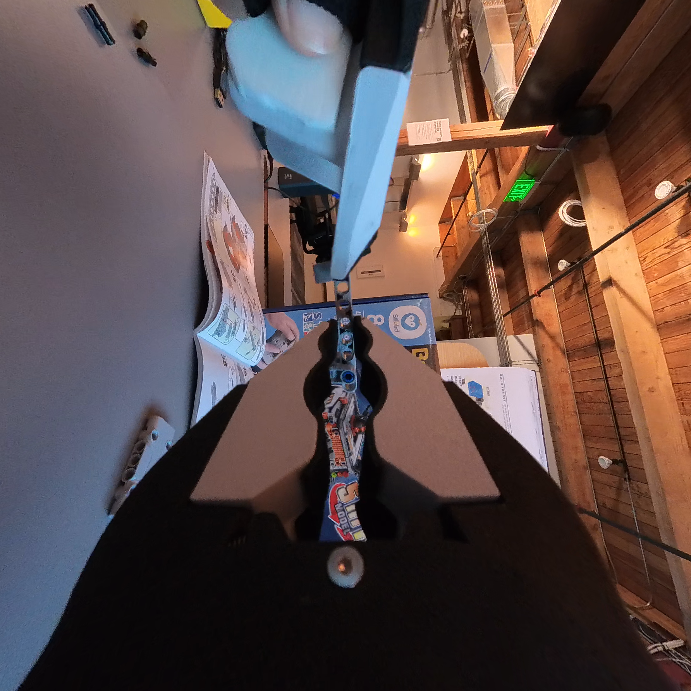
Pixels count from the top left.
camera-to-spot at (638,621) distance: 2.68 metres
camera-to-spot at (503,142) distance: 3.28 metres
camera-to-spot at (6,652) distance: 0.11 metres
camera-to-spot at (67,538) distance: 0.14 metres
